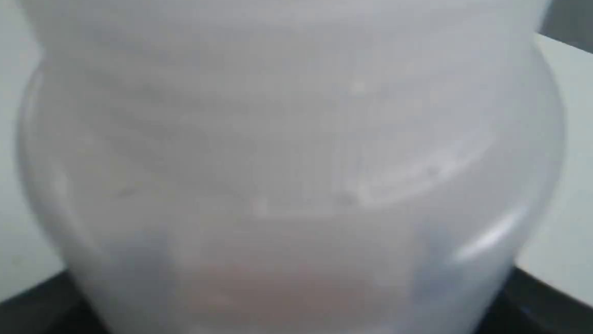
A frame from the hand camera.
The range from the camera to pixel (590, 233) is 23.8cm.
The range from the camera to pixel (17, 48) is 31.5cm.
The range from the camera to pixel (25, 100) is 28.6cm.
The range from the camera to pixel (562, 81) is 30.3cm.
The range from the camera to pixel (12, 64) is 30.5cm.
